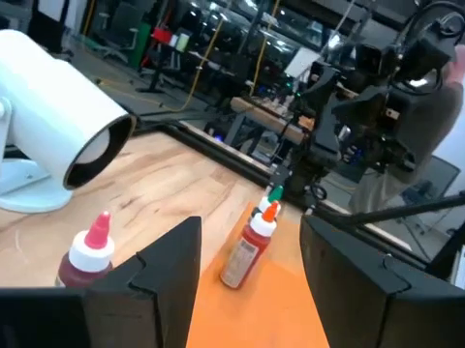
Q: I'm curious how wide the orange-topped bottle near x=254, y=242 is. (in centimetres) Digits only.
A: 3.1
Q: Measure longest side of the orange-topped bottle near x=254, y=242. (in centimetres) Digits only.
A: 11.7
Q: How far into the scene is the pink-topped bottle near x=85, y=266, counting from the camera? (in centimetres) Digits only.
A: 20.6
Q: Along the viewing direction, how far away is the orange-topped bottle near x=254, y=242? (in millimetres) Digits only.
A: 360
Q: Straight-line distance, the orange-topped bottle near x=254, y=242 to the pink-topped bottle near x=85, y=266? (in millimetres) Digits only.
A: 199
